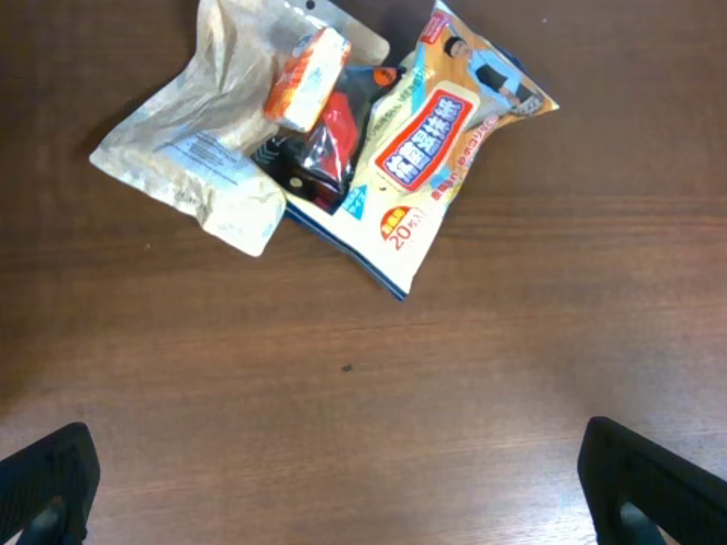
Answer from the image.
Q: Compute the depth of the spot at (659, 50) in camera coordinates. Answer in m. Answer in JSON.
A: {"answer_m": 0.481}
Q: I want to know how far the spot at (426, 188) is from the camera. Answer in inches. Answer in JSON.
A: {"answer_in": 15.8}
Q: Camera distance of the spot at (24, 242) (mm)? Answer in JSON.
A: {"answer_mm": 382}
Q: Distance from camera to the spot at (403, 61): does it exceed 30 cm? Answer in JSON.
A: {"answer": true}
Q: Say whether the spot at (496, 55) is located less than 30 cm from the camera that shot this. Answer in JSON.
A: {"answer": false}
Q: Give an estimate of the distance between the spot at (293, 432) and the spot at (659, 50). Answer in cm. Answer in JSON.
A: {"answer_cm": 49.0}
